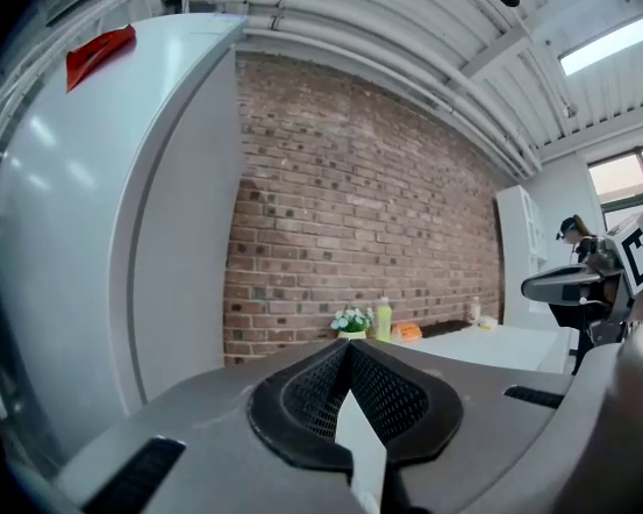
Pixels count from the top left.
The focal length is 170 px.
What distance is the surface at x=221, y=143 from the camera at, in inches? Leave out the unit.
14.4
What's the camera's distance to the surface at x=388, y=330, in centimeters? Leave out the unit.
73.2
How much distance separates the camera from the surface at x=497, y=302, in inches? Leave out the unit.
44.1
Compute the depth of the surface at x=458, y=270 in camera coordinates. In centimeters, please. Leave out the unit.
100.0
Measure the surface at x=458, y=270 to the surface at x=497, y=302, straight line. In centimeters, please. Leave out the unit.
73.1
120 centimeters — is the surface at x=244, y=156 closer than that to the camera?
Yes.
